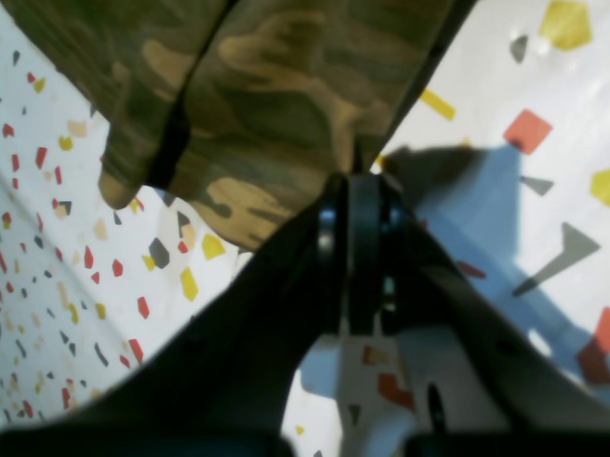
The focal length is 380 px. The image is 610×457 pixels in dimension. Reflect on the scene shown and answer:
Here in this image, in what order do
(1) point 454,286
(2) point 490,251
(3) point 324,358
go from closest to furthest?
(1) point 454,286
(2) point 490,251
(3) point 324,358

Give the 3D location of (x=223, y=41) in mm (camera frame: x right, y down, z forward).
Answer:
(-26, -61, 129)

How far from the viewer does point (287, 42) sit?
0.118 metres

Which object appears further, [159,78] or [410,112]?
[159,78]

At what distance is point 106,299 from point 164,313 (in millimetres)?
47

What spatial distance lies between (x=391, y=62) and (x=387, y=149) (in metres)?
0.023

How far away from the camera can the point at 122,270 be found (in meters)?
0.203

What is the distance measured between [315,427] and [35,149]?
21.1cm

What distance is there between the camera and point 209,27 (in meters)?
0.135

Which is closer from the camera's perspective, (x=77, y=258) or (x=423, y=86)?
(x=423, y=86)

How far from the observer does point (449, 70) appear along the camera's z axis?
97mm

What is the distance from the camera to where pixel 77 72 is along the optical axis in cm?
19.3

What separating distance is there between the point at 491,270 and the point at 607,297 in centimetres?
2.8

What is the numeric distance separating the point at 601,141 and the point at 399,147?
0.049 metres

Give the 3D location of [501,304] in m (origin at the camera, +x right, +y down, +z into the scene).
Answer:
(0.054, 0.021, 0.098)

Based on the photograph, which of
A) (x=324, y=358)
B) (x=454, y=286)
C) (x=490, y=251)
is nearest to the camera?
(x=454, y=286)

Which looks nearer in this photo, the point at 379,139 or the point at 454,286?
the point at 454,286

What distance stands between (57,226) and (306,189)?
0.573 ft

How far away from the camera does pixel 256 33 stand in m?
0.121

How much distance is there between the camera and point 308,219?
0.098 m

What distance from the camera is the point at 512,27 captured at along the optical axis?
86mm

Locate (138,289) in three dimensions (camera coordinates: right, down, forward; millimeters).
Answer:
(-80, 30, 197)

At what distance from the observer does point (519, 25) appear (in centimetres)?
8.5
